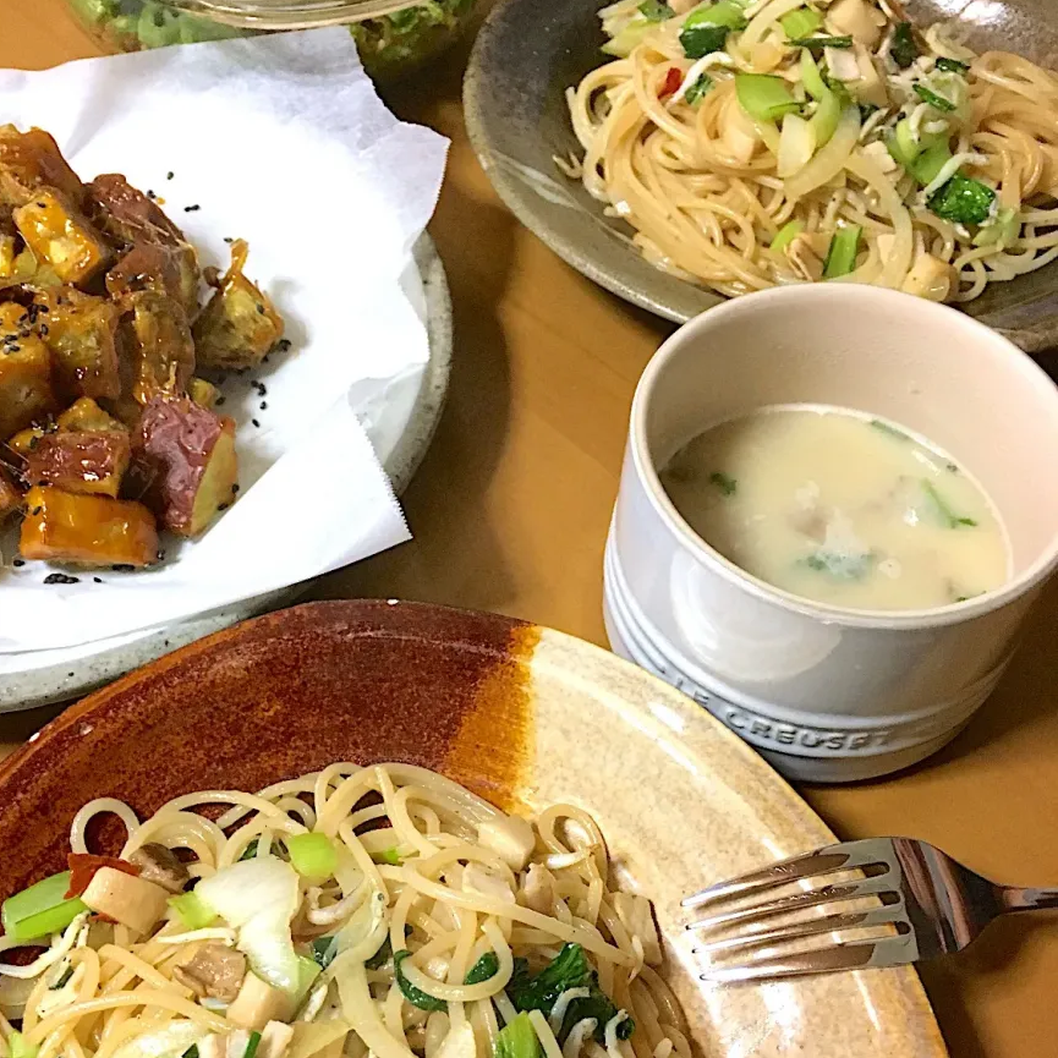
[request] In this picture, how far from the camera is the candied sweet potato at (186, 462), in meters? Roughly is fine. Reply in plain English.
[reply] The depth of the candied sweet potato at (186, 462) is 0.44 meters.
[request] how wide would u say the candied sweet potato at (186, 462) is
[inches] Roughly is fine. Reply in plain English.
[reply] The physical width of the candied sweet potato at (186, 462) comes out to 1 inch.
